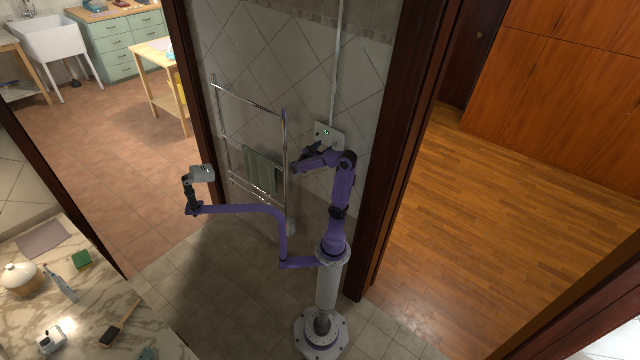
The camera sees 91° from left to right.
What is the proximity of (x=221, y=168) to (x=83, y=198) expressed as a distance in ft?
4.710

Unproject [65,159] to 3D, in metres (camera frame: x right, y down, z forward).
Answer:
(-2.626, -0.211, 3.267)

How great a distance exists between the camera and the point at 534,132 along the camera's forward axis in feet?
11.717

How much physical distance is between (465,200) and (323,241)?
226.4 centimetres

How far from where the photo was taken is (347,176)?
1.292 metres

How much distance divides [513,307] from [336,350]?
1381 mm

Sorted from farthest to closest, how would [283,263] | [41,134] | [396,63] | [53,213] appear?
[41,134] > [53,213] > [283,263] > [396,63]

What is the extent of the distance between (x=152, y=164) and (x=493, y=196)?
3.521 m

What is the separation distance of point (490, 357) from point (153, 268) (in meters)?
2.371

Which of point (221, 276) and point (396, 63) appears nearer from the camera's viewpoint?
point (396, 63)

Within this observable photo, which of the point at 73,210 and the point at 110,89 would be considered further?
the point at 110,89

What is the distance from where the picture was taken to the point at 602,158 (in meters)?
3.305

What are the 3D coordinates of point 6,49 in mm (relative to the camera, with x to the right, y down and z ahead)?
(-3418, -1423, 3453)

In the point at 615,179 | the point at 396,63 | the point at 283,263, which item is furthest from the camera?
the point at 615,179

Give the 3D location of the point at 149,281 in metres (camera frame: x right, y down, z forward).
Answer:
(-1.261, 0.751, 2.342)

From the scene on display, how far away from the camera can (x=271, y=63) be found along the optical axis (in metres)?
1.582

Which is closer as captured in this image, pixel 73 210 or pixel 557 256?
pixel 73 210

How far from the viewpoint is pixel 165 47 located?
336.8 centimetres

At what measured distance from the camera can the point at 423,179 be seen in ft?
11.006

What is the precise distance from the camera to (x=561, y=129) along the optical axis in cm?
339.5

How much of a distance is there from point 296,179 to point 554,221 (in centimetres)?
262.9

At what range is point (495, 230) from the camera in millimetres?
2894

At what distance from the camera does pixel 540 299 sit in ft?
7.923
